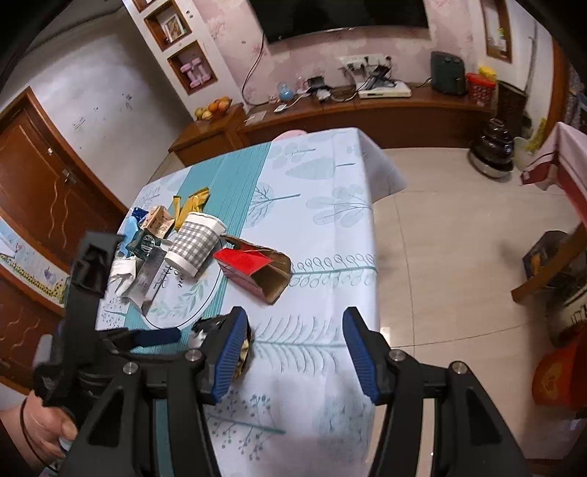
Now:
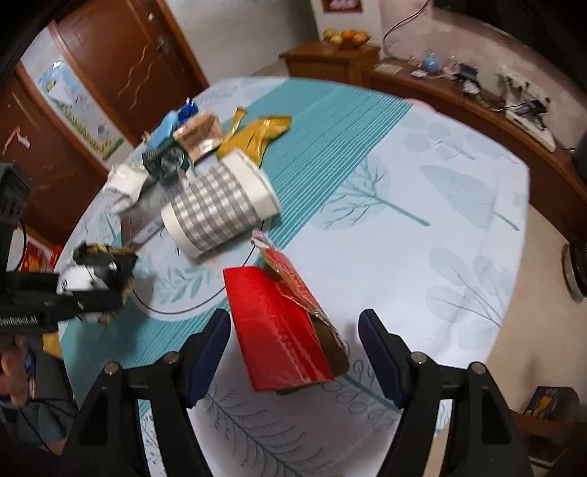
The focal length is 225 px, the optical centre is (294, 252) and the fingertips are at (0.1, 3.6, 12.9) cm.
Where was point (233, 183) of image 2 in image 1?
[197, 226]
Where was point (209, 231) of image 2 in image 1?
[197, 252]
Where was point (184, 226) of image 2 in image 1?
[183, 255]
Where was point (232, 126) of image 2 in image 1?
[176, 208]
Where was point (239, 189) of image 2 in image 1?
[202, 226]
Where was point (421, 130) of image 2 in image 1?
[280, 154]
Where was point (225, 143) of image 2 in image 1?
[177, 218]
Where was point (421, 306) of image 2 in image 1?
[313, 226]
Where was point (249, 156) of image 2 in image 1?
[198, 213]
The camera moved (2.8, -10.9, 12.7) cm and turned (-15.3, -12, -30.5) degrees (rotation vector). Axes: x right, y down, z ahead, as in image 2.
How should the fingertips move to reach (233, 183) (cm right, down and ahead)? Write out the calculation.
Same point in image 1: (197, 226)
Lens distortion: too large to triangulate
Estimated depth ≈ 16.0 cm
Right of the camera ≈ -4.6 cm
Down from the camera ≈ -5.2 cm
Offset = (right, down, depth) - fingertips = (-4.6, -5.2, 16.0) - (0.1, 3.6, 12.9) = (-4.7, -8.8, 3.1) cm
Between the fingers? no
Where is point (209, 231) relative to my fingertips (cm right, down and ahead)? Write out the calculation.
Same point in image 1: (197, 252)
Lens distortion: small
Without the rotation = (197, 252) rotated by (15.3, 12, 30.5) degrees = (272, 157)
Disparity in y = 157 - 231 = -74 px
Pixels from centre = 157 - 252 = -95 px
Depth = (focal length * move down - pixels from centre * move ahead) / disparity = (225 * (-10.9) - (-95) * 12.7) / (-74) = (-2452.5 - (-1206.5)) / (-74) = -1246 / (-74) = 16.8 cm
Right of the camera ≈ -6.7 cm
Down from the camera ≈ -1.7 cm
Offset = (right, down, depth) - fingertips = (-6.7, -1.7, 16.8) - (0.1, 3.6, 12.9) = (-6.8, -5.3, 3.9) cm
Between the fingers? no
